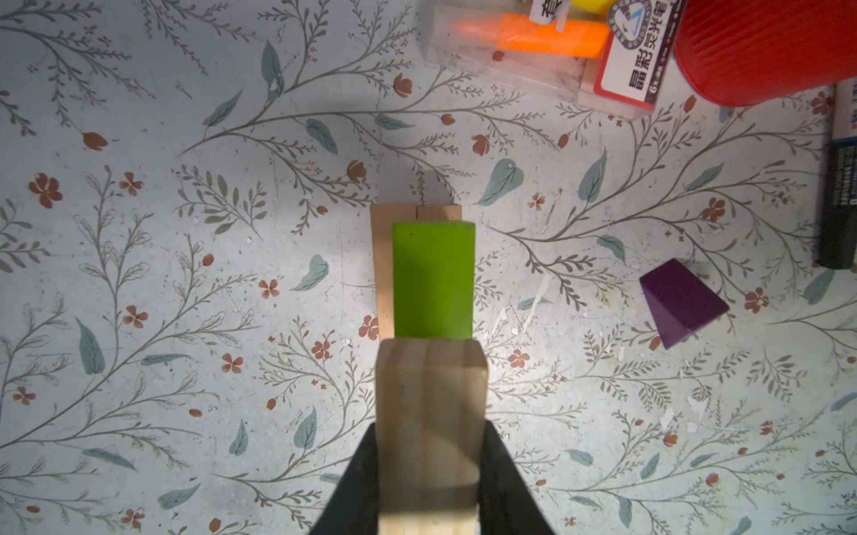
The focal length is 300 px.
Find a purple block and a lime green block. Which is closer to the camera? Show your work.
Purple block: at (685, 305), depth ≈ 19.4 cm
Lime green block: at (433, 246), depth ≈ 10.5 cm
Comparison: 10.5 < 19.4
Closer: lime green block
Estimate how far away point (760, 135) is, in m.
0.199
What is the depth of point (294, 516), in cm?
22.2
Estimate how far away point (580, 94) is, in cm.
18.3
